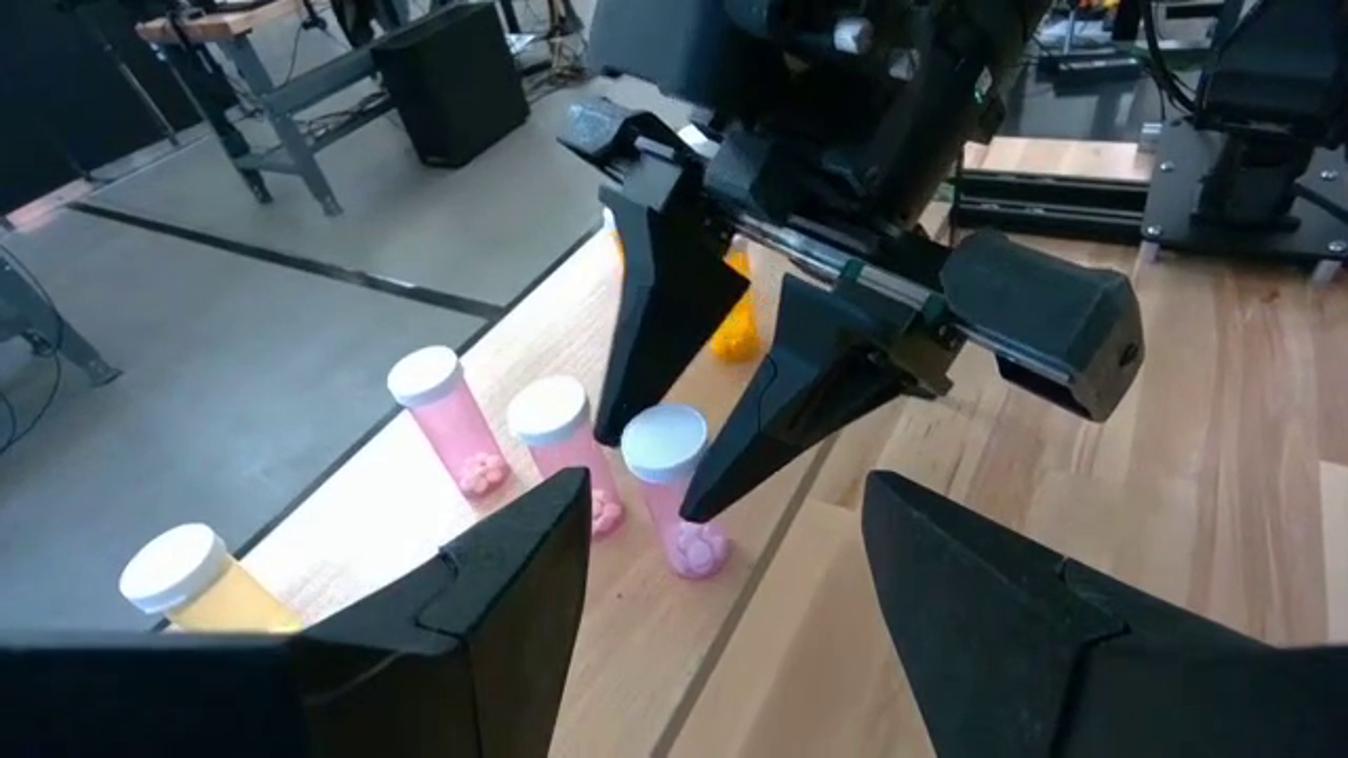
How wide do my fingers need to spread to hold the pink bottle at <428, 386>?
22 millimeters
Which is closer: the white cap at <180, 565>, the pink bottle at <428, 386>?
the white cap
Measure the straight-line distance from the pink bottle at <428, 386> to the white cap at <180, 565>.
90 millimeters
